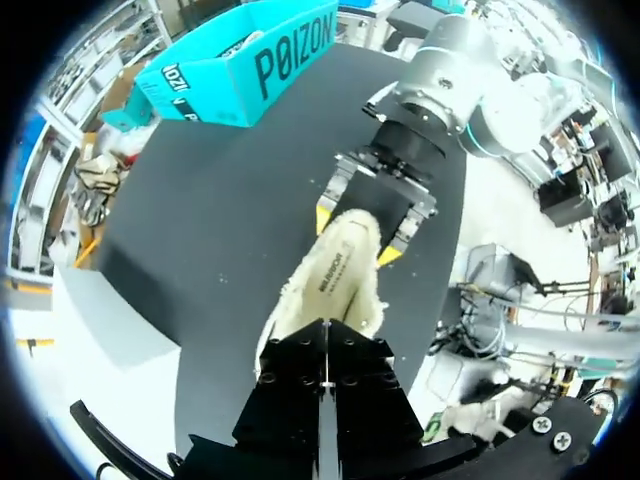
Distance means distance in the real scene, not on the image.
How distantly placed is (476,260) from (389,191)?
84.0cm

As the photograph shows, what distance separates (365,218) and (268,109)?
0.28 metres

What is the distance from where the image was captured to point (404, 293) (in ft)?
0.92

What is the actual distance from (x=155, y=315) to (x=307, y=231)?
0.942 feet

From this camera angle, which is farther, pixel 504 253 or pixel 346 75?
pixel 504 253

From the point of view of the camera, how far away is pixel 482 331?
0.73 m

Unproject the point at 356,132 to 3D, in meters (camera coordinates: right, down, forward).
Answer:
(0.053, -0.194, 0.324)

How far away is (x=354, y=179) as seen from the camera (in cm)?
30.6

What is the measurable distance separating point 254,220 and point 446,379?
1005 millimetres

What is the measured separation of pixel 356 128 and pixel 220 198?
0.25 m

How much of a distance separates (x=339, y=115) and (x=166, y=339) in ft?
1.58

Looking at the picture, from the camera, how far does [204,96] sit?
9.23 inches

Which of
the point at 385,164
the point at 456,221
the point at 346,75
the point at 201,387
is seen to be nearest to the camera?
the point at 385,164

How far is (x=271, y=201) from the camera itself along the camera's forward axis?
292 millimetres

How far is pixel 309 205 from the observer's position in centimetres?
29.4

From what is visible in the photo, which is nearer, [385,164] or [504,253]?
[385,164]

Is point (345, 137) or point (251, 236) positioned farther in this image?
point (345, 137)

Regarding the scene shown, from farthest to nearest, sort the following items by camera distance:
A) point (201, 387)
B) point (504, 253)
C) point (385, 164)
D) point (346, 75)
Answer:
1. point (504, 253)
2. point (346, 75)
3. point (201, 387)
4. point (385, 164)

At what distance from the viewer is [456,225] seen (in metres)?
0.31

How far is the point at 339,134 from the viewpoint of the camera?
321 mm

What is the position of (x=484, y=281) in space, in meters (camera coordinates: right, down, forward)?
(0.710, 0.161, 0.741)

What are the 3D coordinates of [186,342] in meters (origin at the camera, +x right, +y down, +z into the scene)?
(-0.211, 0.147, 0.246)

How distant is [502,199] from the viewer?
3.857 ft
